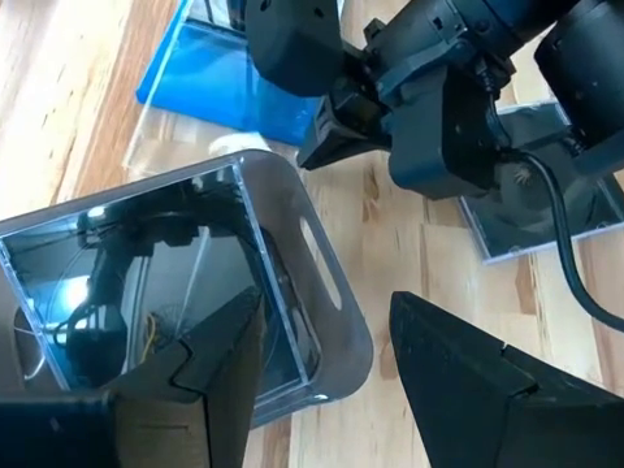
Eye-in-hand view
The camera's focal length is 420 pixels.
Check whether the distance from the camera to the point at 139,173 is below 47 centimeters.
Yes.
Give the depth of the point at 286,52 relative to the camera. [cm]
About 21.0 centimeters.
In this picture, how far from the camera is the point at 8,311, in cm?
About 24.4 centimeters.
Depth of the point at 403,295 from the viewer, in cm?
About 10.3 centimeters.
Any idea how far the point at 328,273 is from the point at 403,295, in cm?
About 12.1 centimeters.
